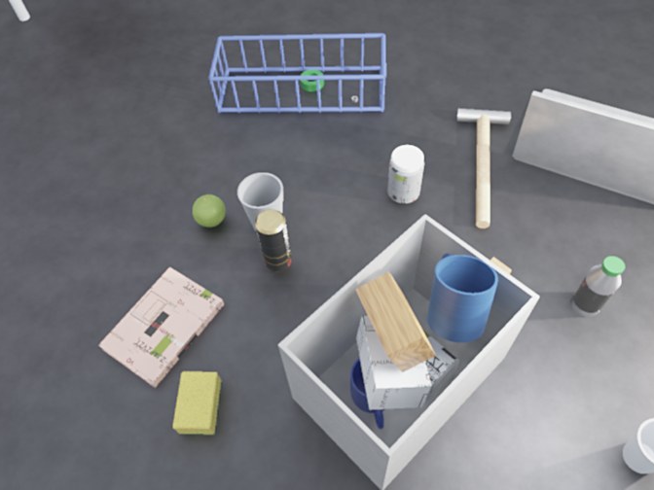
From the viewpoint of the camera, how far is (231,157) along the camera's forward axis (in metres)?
1.242

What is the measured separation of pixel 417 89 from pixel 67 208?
826 mm

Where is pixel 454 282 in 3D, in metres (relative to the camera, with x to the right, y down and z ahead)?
(0.189, 0.056, 0.854)

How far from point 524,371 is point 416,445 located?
0.256 meters

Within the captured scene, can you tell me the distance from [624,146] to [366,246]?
1.607 ft

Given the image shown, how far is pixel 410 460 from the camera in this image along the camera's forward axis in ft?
2.879

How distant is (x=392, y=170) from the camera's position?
1086mm

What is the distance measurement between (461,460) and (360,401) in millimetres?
177

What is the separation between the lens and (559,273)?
1.050m

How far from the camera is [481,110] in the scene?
1.253m

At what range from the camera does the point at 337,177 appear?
3.929 ft

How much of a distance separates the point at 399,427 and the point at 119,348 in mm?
497

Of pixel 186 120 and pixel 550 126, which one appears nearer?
pixel 550 126

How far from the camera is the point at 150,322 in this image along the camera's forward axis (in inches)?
39.60

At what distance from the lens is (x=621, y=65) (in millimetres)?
1348

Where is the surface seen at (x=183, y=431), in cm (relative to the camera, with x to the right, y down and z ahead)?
(-22.9, 29.7, 89.4)

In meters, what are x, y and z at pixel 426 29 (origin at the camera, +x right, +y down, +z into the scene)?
(0.254, -0.549, 1.454)

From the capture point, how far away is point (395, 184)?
43.60 inches

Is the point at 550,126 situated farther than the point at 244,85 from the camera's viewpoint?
No

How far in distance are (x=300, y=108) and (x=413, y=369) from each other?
2.382 feet
